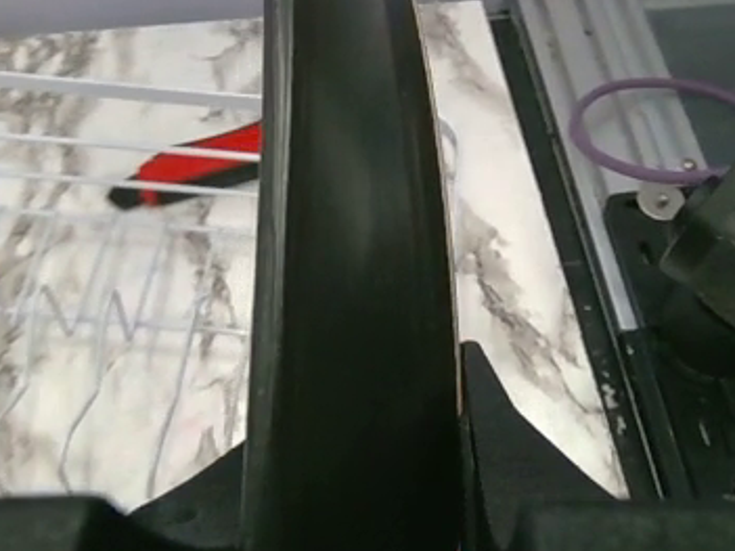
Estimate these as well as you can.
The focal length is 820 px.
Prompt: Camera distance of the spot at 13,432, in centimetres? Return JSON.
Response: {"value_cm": 43.1}

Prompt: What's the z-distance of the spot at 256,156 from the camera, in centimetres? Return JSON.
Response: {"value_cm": 49.5}

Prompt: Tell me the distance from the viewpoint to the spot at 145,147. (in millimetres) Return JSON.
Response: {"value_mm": 513}

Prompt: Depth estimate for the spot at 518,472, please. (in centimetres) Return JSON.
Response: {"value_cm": 8.7}

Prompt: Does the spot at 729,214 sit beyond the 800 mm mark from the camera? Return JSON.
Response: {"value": false}

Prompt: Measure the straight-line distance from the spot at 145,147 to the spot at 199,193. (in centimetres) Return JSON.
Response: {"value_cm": 5.2}

